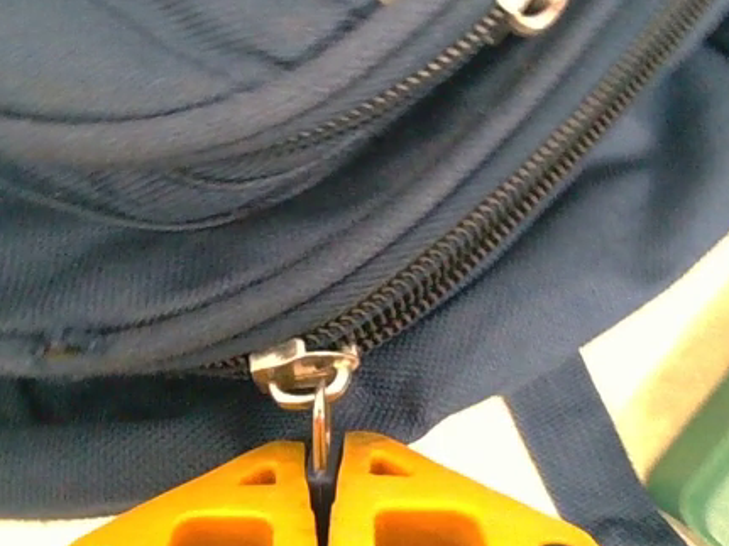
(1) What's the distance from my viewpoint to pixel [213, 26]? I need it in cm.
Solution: It's 8.2 centimetres away.
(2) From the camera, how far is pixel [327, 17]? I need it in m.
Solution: Roughly 0.082 metres.
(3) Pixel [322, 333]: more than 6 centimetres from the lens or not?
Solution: yes
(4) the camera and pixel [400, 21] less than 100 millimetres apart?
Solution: yes
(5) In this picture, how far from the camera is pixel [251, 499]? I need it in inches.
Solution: About 2.9 inches.
